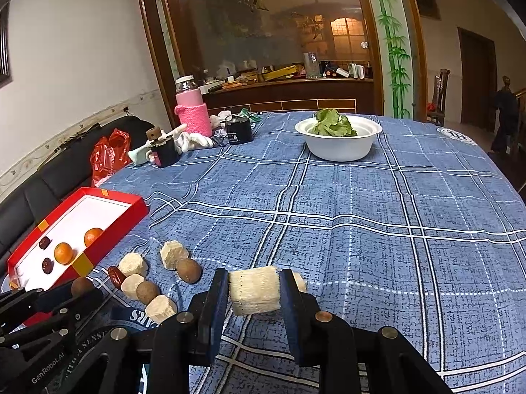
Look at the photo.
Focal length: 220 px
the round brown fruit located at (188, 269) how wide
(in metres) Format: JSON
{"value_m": 0.025}
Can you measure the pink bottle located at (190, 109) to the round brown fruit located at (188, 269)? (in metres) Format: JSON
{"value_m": 0.466}
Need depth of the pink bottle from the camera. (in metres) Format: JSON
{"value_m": 0.510}
